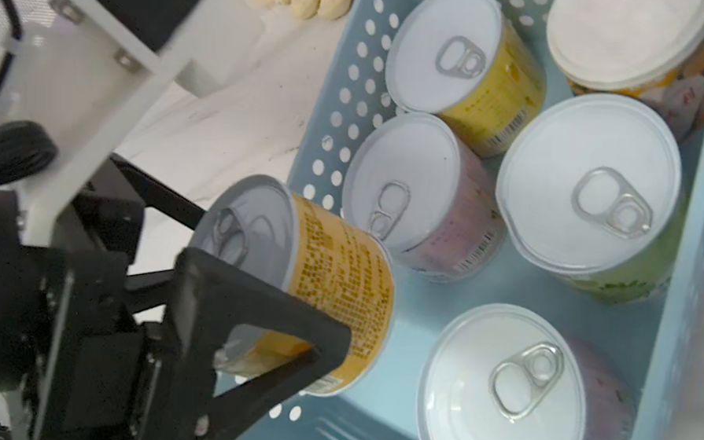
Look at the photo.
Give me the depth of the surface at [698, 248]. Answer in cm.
16.3
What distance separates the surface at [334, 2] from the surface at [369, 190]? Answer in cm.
23.9
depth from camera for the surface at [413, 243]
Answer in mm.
265
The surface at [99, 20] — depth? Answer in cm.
14.6
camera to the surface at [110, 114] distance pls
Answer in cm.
15.6
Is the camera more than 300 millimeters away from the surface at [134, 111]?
No.
